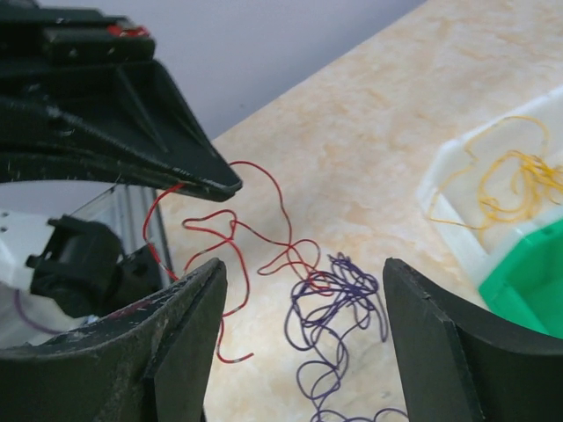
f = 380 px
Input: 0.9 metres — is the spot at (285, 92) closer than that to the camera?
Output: Yes
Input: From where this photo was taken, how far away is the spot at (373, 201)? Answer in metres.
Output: 0.445 metres
